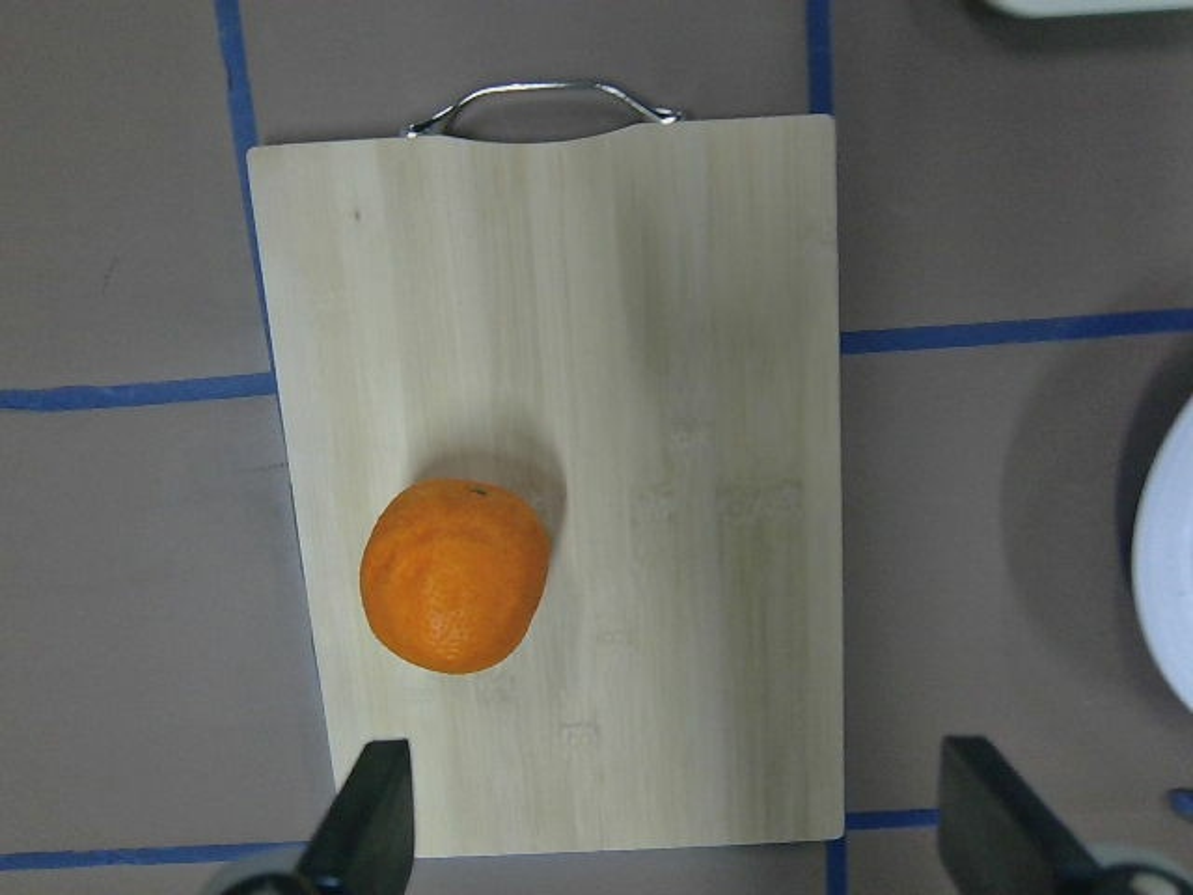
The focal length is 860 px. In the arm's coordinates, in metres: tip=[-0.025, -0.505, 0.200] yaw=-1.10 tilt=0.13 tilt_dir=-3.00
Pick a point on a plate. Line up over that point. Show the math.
Plate: at (1162, 549)
Going straight down, the gripper lands at: (652, 490)
Error right in the picture ≈ 0.206 m
Error up in the picture ≈ -0.026 m
Picture right, in the arm's axes = (cos(yaw), sin(yaw)) = (cos(-1.10), sin(-1.10)) = (0.454, -0.891)
Picture up, in the arm's axes = (-sin(yaw), cos(yaw)) = (0.891, 0.454)
Move = error right * picture right + error up * picture up = 0.206 * (0.454, -0.891) + (-0.026) * (0.891, 0.454) = (0.070, -0.195) m
Goal = tip + move = (-0.025, -0.505) + (0.070, -0.195) = (0.045, -0.700) m
Length of the move = sqrt(0.070^2 + (-0.195)^2) = 0.207 m
Lined up to begin with (within 0.02 m)? 0.207 >= 0.02, so no
